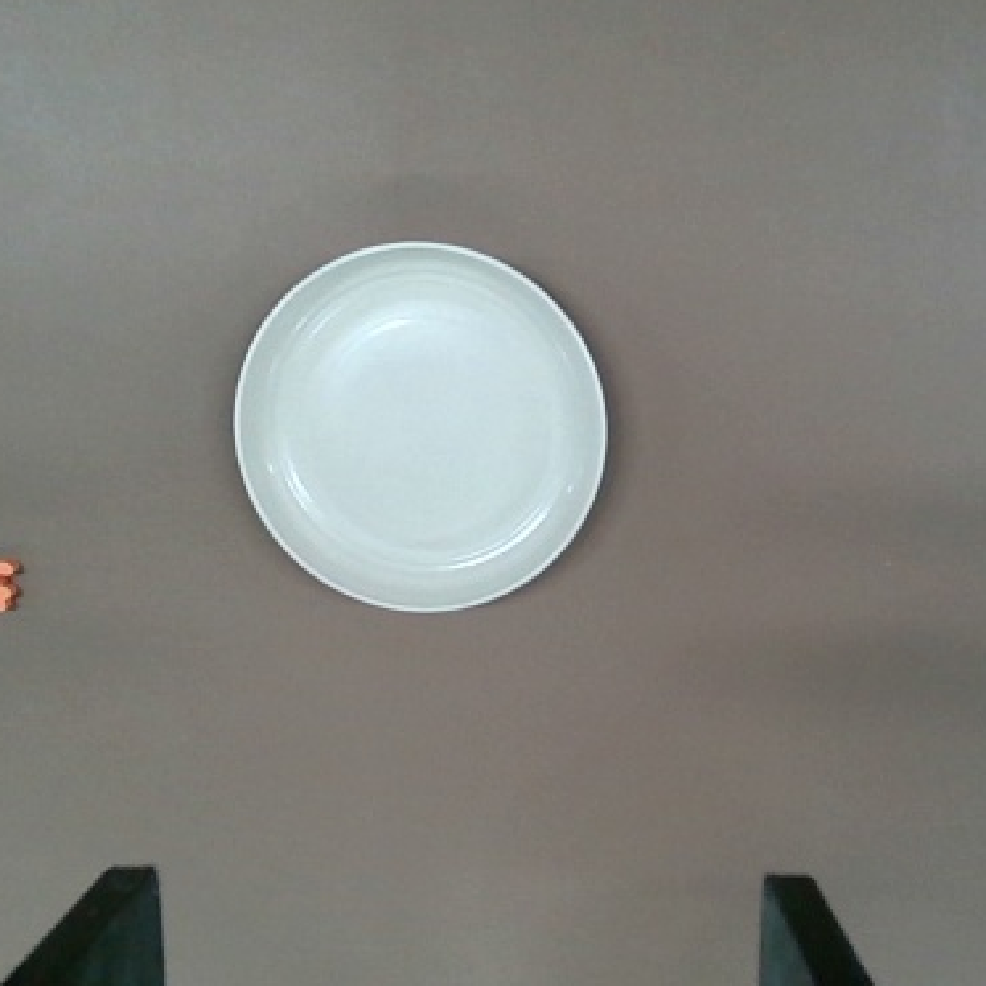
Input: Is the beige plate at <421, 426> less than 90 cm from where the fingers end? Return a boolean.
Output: True
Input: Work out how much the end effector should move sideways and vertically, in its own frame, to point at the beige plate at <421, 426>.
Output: Left by 4.9 cm and up by 6.7 cm
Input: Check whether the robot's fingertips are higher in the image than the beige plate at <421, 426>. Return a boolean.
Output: False
